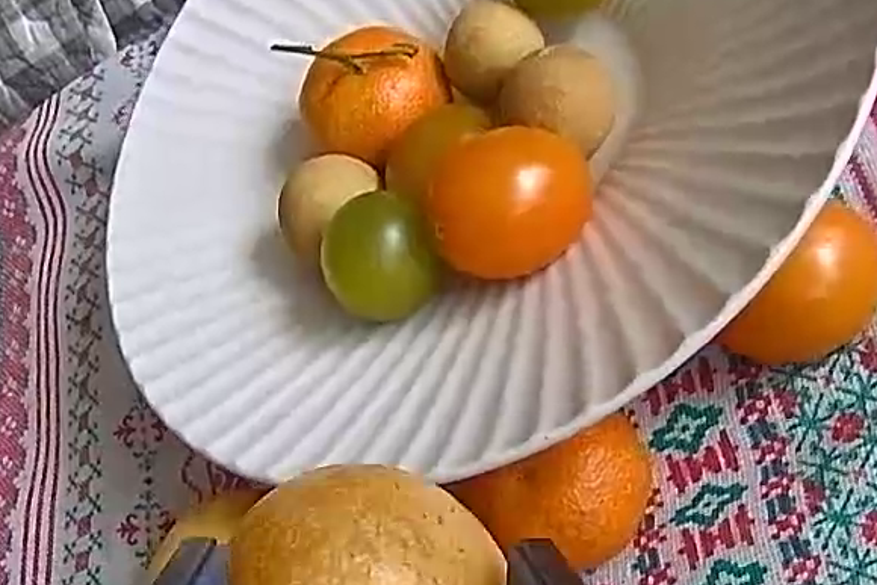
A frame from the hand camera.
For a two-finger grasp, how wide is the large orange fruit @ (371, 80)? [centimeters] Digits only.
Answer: 3.5
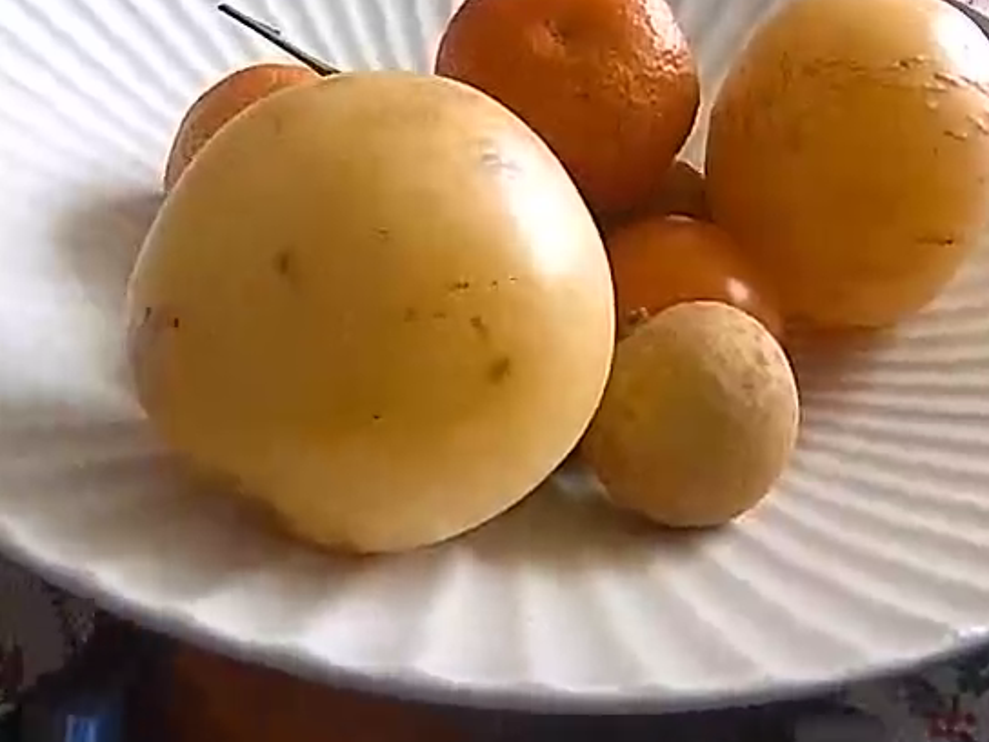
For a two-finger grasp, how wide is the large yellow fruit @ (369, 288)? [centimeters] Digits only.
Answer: 4.7
